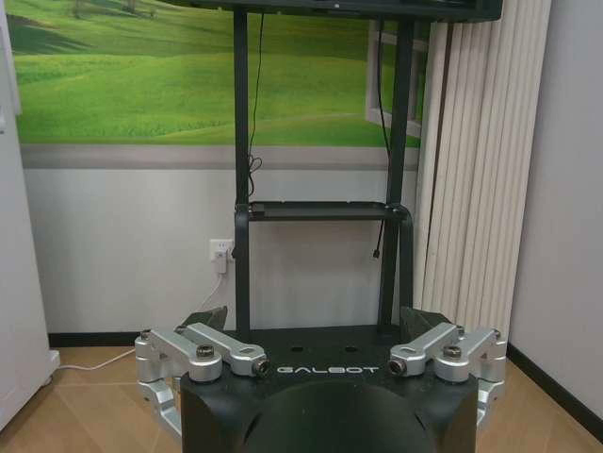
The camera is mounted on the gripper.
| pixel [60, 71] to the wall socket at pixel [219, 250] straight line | 0.79 m |
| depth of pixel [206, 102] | 1.26 m |
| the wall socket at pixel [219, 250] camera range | 1.38 m |
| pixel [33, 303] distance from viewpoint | 1.09 m |
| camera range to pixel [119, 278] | 1.39 m |
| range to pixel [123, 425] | 1.06 m |
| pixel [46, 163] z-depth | 1.27 m |
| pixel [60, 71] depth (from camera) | 1.20 m |
